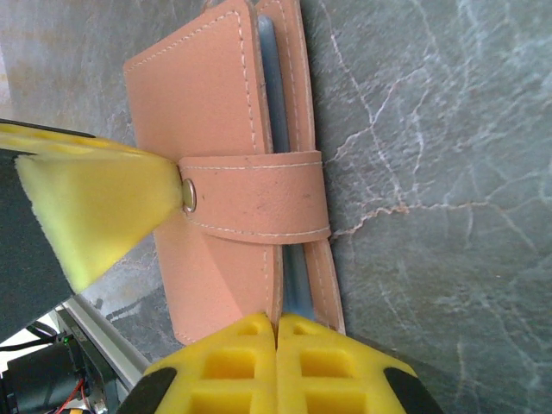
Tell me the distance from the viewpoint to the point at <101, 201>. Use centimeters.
~8.3 centimeters
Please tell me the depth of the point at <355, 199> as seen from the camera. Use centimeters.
~8.3 centimeters
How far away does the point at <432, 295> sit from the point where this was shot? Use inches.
~2.9 inches
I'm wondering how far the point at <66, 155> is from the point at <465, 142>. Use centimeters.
~8.7 centimeters
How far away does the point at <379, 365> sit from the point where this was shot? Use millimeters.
~64 millimeters
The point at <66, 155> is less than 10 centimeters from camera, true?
yep
